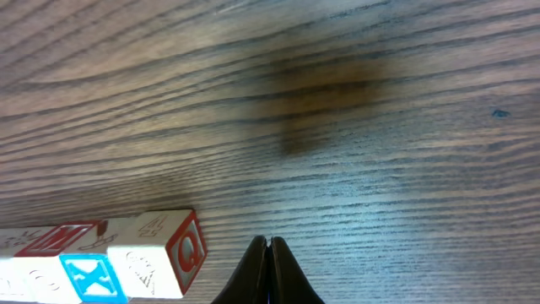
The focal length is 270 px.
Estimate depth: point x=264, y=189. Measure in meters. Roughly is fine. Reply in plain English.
It's 0.13 meters away.
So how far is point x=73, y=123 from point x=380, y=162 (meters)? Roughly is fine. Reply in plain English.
Roughly 0.15 meters in a straight line.
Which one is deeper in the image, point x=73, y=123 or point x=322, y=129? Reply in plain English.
That would be point x=73, y=123.
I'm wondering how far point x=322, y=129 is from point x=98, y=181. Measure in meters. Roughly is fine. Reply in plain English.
Looks like 0.12 meters.
